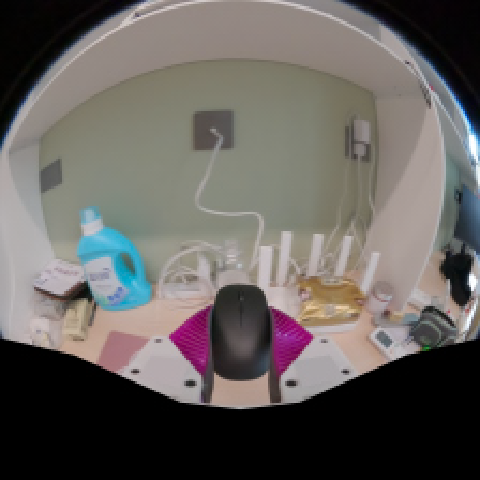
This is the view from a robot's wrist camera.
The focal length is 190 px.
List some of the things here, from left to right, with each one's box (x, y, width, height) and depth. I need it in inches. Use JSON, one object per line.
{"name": "blue detergent bottle", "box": [77, 206, 75, 105], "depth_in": 14.5}
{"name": "pink paper", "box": [96, 330, 52, 43], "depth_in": 11.7}
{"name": "white power strip", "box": [163, 281, 45, 17], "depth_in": 18.5}
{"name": "clear plastic bottle", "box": [216, 240, 35, 49], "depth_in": 14.1}
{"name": "gold wipes package", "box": [298, 279, 68, 53], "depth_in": 13.0}
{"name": "white power adapter", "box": [351, 118, 20, 41], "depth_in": 13.1}
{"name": "small jar", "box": [364, 281, 28, 34], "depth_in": 13.7}

